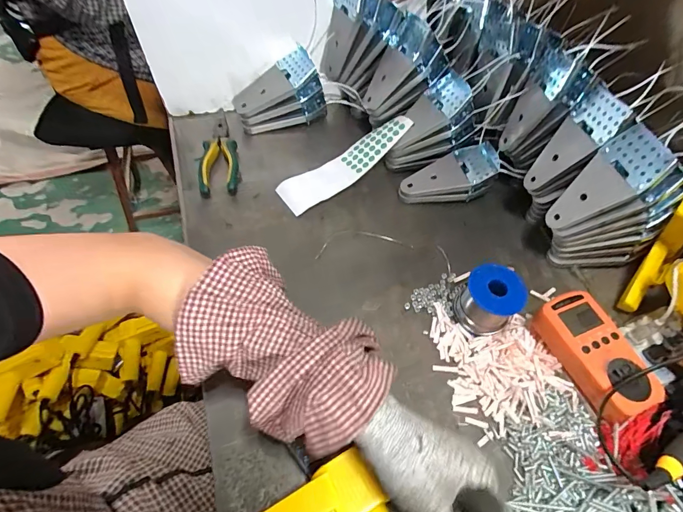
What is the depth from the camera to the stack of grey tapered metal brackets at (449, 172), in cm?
54.6
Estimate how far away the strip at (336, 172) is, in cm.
54.7
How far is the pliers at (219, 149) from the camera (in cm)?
55.0
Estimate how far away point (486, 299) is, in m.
0.398
